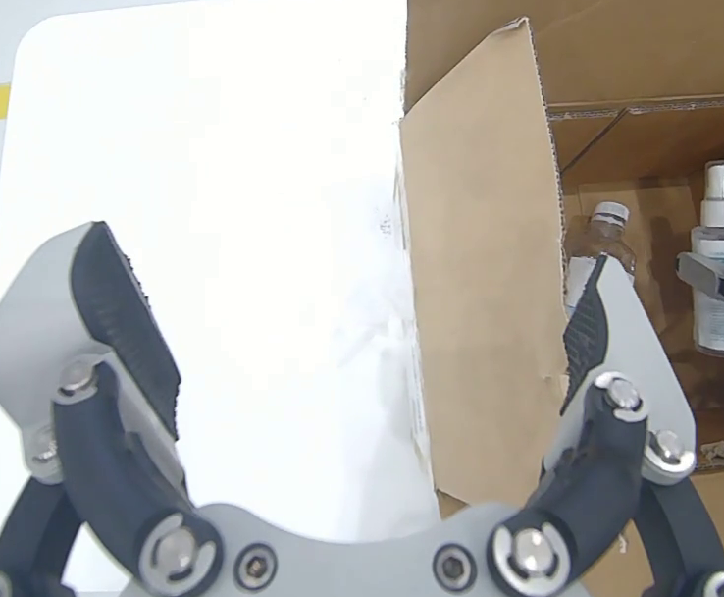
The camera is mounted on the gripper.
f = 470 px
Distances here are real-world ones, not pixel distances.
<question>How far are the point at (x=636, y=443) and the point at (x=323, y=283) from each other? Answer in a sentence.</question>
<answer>The distance from the point at (x=636, y=443) to the point at (x=323, y=283) is 39.0 centimetres.</answer>
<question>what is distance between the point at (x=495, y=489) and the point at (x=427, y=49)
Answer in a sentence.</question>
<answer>Measured in 3D, the distance from the point at (x=495, y=489) to the point at (x=427, y=49) is 23.4 centimetres.</answer>
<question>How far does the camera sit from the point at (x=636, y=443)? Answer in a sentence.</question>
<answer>The range from the camera to the point at (x=636, y=443) is 8.1 centimetres.</answer>
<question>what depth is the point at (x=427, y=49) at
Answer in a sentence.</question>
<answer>The distance from the camera to the point at (x=427, y=49) comes out to 25.1 centimetres.</answer>
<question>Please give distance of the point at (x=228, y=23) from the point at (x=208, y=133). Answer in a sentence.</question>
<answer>The point at (x=228, y=23) and the point at (x=208, y=133) sit about 13.2 centimetres from each other.</answer>
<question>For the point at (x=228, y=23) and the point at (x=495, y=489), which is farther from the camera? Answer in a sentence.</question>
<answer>Looking at the point at (x=228, y=23) and the point at (x=495, y=489), the one further back is the point at (x=228, y=23).</answer>
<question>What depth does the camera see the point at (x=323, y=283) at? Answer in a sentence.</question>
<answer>The point at (x=323, y=283) is at a depth of 45.9 centimetres.</answer>
